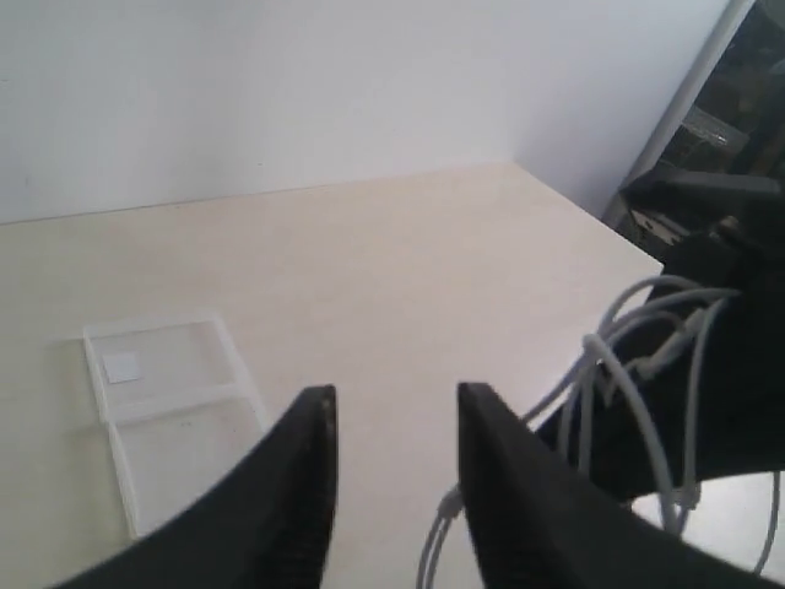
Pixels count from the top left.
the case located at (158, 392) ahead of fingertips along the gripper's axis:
319 millimeters
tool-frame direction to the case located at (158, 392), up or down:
Down
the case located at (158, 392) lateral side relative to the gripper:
Left
